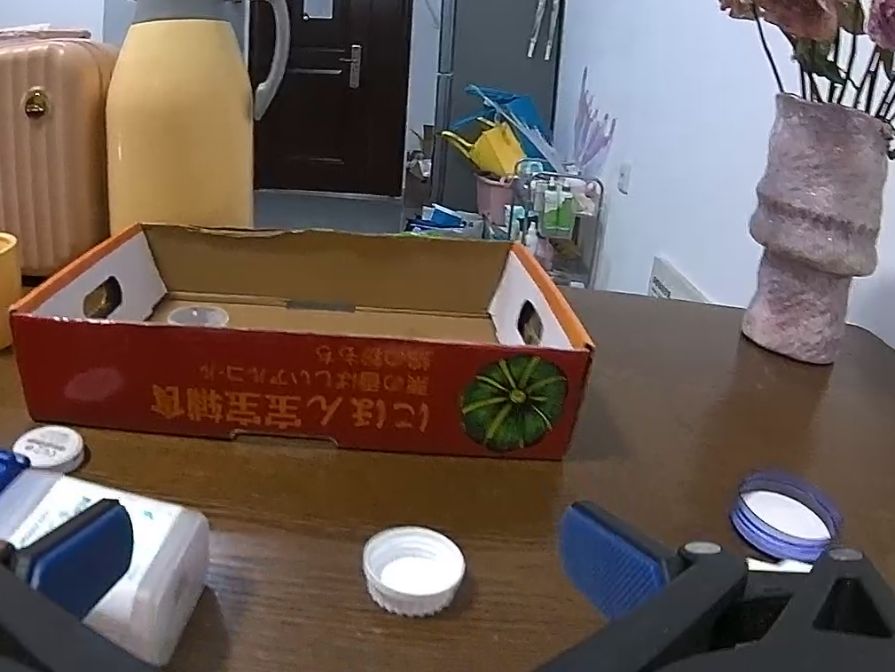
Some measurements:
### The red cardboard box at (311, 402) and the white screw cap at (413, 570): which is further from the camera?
The red cardboard box

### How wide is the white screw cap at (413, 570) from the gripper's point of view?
4.2 cm

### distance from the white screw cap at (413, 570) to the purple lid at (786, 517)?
21.9 cm

